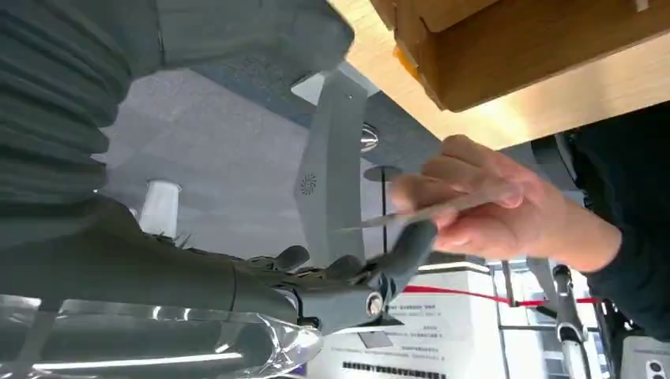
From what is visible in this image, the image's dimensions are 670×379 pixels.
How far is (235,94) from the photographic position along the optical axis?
1675mm

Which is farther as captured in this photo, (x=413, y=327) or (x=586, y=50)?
(x=413, y=327)

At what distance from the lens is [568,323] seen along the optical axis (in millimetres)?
1590

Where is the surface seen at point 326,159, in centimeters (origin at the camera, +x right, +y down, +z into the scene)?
(-3.5, -12.9, 134.5)

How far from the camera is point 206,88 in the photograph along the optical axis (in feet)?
5.376

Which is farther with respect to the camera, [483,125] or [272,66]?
[272,66]

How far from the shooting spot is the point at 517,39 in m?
0.193

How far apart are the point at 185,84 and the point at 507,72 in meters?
1.685

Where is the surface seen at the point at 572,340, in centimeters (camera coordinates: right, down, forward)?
(108.9, 68.6, 155.7)

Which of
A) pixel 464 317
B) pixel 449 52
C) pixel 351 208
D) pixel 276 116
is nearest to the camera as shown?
pixel 449 52

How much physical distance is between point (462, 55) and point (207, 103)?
68.89 inches

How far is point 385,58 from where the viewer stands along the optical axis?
371 mm

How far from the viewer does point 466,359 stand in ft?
15.460

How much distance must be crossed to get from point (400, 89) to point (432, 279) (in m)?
5.252

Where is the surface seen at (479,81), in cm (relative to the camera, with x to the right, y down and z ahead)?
(8.5, -6.6, 20.3)

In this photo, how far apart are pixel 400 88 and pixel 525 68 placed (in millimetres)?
241

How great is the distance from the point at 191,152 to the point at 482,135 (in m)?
2.154

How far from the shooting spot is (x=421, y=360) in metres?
5.042

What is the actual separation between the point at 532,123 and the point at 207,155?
7.241 feet

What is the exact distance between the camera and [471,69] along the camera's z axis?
20.9 cm

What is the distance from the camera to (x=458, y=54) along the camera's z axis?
0.715 ft

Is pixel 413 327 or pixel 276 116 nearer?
pixel 276 116

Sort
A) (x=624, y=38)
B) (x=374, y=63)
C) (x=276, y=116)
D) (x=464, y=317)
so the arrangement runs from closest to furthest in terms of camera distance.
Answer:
(x=624, y=38), (x=374, y=63), (x=276, y=116), (x=464, y=317)
